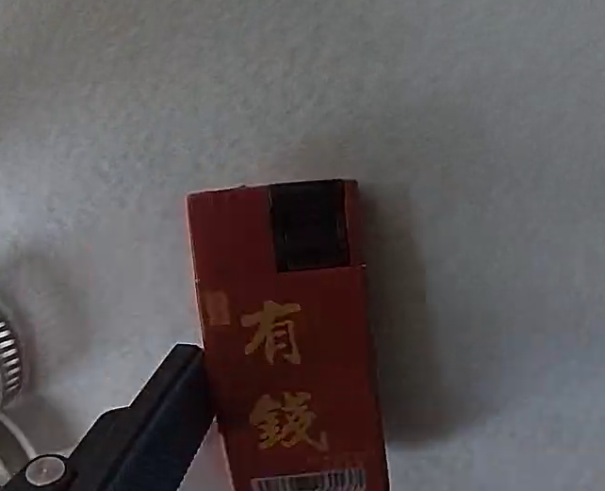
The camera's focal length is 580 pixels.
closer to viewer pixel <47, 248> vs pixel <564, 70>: Pixel <564, 70>.
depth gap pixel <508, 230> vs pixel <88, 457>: 3.6 cm.
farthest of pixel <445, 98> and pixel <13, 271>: Pixel <13, 271>.
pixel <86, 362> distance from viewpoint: 13.9 cm.
